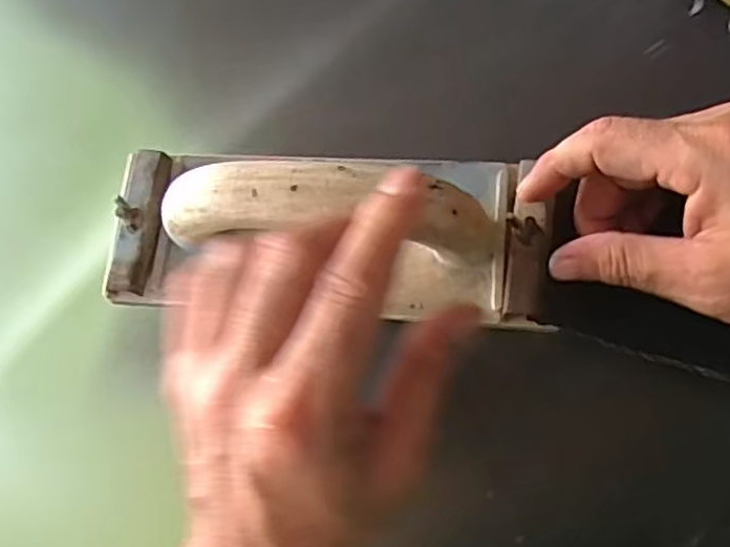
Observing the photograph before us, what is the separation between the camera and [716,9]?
1.198ft

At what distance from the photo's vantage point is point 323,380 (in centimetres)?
21.1

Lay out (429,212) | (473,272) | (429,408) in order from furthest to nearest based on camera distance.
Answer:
1. (473,272)
2. (429,212)
3. (429,408)

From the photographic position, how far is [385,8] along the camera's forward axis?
409 millimetres

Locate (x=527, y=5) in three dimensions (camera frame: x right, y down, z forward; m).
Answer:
(0.092, -0.151, 0.387)

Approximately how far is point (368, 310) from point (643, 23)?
0.857 ft

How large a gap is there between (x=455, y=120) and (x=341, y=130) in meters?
0.062

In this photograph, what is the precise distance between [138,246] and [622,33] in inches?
11.03

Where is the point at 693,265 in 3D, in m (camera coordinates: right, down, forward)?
(0.127, -0.003, 0.262)

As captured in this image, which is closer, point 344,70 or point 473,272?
point 473,272

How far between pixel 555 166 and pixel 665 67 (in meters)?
0.126

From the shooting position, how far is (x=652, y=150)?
0.851 ft

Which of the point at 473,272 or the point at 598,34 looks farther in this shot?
the point at 598,34

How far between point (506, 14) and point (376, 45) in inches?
2.97

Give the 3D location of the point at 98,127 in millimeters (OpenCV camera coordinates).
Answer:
(-155, -85, 403)

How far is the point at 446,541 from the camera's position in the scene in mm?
341

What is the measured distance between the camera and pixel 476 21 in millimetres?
389

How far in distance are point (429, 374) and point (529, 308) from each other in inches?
3.12

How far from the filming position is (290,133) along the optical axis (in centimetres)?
37.7

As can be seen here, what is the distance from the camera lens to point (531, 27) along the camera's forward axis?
1.253 feet

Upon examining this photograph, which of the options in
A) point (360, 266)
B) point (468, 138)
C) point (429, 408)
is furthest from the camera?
point (468, 138)

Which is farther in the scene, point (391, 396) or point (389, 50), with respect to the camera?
point (389, 50)

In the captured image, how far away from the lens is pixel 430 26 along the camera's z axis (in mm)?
395
